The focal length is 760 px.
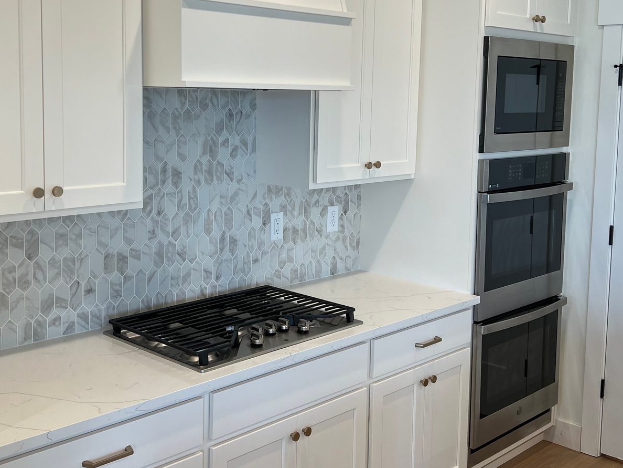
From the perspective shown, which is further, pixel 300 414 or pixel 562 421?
pixel 562 421

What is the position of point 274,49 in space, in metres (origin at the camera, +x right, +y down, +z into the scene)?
(-0.11, -0.57, 2.31)

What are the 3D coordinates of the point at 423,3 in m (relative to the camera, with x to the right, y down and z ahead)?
(0.47, -0.97, 3.15)

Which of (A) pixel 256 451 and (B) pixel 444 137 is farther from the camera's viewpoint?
(B) pixel 444 137

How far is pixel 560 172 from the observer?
3573 millimetres

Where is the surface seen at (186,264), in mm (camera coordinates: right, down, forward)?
(-459, 112, 2799)

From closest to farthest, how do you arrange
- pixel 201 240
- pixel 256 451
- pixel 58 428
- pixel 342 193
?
pixel 58 428, pixel 256 451, pixel 201 240, pixel 342 193

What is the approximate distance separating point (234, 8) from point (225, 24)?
0.21 feet

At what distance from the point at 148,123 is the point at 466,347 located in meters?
1.59

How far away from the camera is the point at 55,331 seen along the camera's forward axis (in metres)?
2.45

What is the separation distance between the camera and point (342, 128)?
2853mm

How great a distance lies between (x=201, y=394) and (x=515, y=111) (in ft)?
6.10

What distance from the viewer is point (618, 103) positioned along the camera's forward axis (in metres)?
3.49

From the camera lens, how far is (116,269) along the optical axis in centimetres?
257

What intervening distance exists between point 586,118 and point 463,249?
3.28 ft

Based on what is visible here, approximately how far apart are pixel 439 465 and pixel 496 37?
1.74 meters

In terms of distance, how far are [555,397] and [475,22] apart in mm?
1891

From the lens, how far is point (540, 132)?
3.38 metres

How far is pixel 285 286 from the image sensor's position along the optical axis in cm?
321

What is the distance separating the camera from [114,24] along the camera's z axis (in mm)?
2099

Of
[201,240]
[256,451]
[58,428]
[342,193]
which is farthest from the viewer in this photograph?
[342,193]

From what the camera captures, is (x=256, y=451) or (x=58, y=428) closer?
(x=58, y=428)

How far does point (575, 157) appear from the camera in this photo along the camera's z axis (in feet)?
12.0
